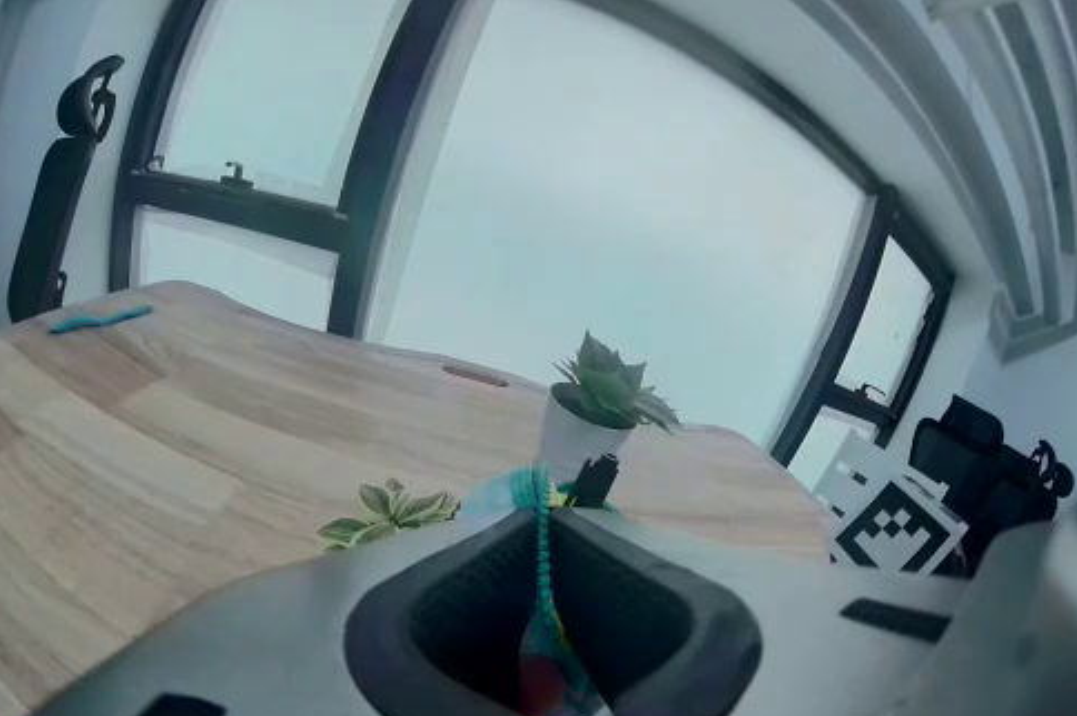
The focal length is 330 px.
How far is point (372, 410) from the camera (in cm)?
39.2
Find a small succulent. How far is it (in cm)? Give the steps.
Location: (604, 390)
Edges: (566, 365), (675, 426)
Span in pixels = sqrt((675 - 566)^2 + (426 - 365)^2) = 125 px
Real span: about 13.8 cm
Distance from the camera = focal length * real span / span in pixels = 330 * 13.8 / 125 = 36.4 cm
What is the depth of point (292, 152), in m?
0.728
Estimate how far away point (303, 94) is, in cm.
67.5
